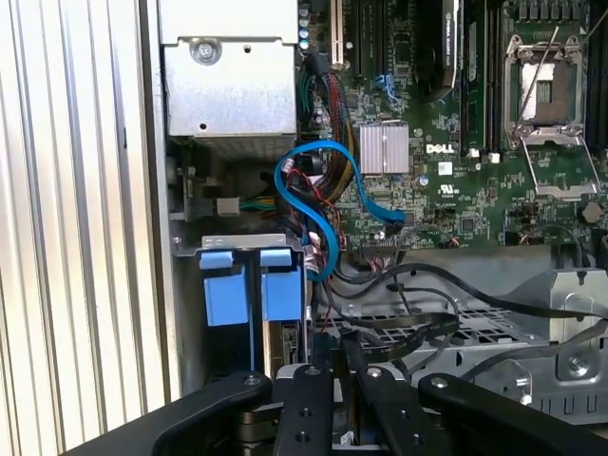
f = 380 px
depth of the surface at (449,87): 277 millimetres.
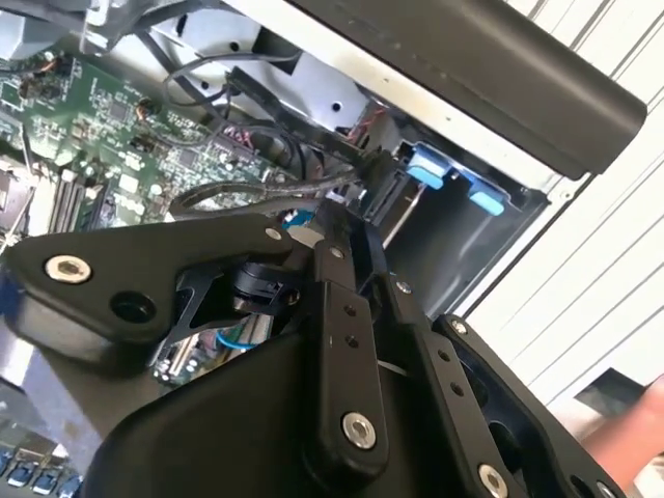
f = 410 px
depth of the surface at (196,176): 333 millimetres.
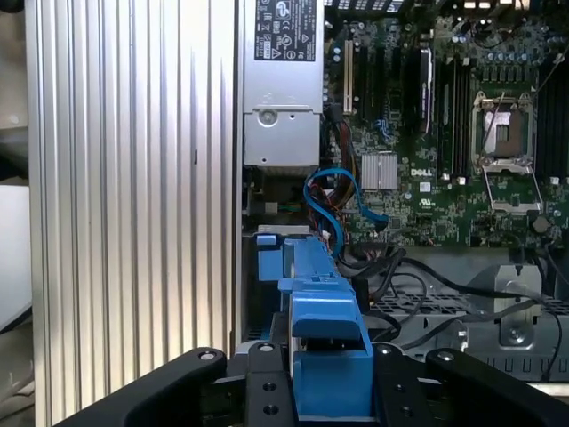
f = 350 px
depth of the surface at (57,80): 454 millimetres.
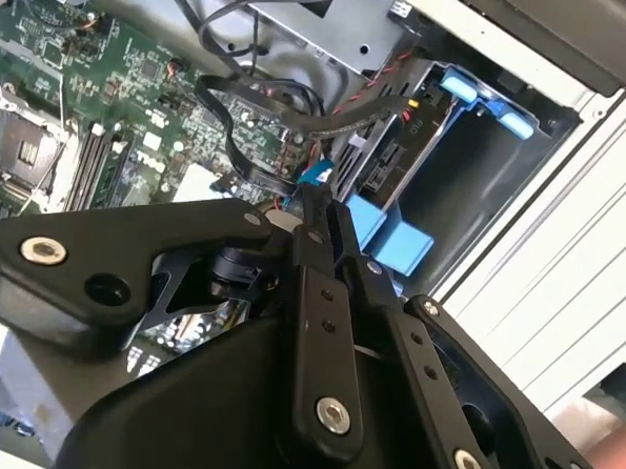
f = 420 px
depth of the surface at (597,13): 161 millimetres.
